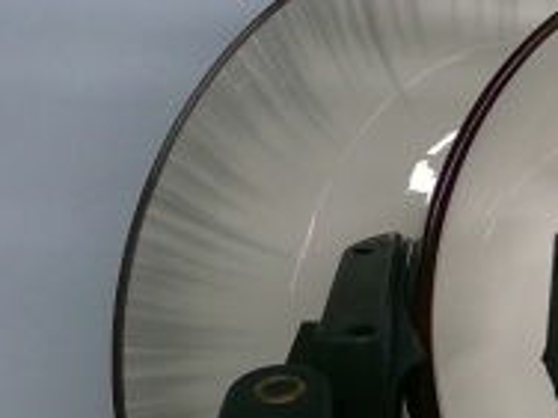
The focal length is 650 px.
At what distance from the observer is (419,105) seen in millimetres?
210

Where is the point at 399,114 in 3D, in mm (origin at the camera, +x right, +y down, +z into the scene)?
(40, -31, 210)

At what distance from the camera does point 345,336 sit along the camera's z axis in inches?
3.04

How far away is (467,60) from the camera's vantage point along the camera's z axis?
0.692ft

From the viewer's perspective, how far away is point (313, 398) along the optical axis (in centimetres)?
6.7

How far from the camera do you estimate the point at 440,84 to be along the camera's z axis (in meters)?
0.211

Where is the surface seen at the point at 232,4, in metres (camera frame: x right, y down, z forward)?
(-0.014, -0.071, 0.238)

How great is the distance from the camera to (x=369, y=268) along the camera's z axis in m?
0.097

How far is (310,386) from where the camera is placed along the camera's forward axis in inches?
2.75

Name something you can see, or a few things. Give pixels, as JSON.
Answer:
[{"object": "plate", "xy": [277, 137]}]

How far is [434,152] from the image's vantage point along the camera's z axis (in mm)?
207
